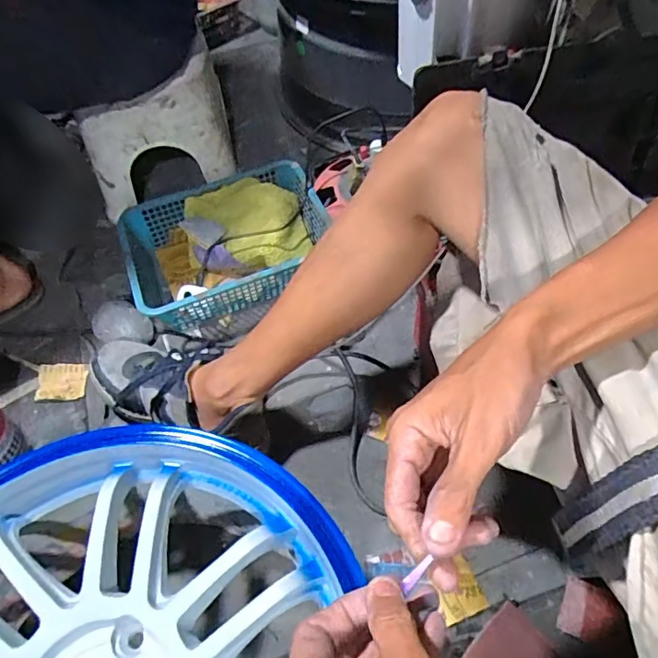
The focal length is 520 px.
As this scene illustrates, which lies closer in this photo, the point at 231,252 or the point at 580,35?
the point at 580,35

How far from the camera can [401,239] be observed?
495 millimetres

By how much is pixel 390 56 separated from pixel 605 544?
0.730 meters

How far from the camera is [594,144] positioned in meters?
0.611

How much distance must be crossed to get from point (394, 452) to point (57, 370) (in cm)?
59.7

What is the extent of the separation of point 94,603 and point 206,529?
0.208 m

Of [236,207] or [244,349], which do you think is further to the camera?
[236,207]

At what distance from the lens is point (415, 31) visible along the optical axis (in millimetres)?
557

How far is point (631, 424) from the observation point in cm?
32.3

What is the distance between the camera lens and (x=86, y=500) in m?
0.508

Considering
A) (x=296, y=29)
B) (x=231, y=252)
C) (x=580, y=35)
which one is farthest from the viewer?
(x=296, y=29)

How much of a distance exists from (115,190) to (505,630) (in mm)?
808

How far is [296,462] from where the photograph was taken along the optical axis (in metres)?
0.659

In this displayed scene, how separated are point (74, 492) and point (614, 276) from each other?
487 millimetres

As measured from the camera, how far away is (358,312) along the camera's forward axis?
538 mm

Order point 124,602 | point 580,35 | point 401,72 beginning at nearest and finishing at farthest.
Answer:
point 124,602 < point 580,35 < point 401,72

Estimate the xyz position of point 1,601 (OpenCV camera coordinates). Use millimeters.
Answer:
(-320, 266, 505)

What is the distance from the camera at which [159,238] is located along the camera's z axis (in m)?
0.805

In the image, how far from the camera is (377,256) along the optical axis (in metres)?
0.503

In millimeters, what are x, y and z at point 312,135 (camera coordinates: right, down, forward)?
(-31, -368, 980)

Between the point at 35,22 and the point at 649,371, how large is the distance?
0.695 meters

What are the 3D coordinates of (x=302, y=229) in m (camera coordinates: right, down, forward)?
(-0.041, -0.154, 0.802)

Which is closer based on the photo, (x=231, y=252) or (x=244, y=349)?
(x=244, y=349)
